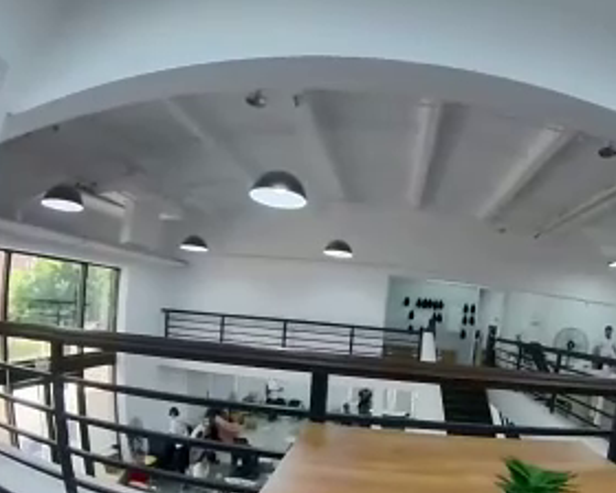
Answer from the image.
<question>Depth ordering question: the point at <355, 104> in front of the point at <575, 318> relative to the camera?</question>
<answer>yes</answer>
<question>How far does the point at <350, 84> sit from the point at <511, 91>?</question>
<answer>2 ft</answer>
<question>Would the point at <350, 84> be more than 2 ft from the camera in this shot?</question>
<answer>yes</answer>
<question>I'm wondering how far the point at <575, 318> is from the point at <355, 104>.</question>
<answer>18 ft</answer>
